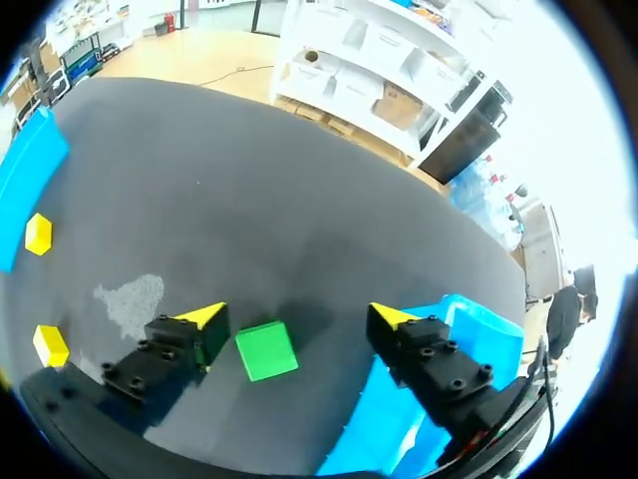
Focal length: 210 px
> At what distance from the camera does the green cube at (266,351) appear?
approx. 0.103m
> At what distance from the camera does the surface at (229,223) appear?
approx. 0.156m
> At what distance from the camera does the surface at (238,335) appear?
approx. 0.103m
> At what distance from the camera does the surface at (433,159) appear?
approx. 1.223m
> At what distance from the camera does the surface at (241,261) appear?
approx. 0.148m
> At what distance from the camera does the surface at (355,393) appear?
approx. 0.127m
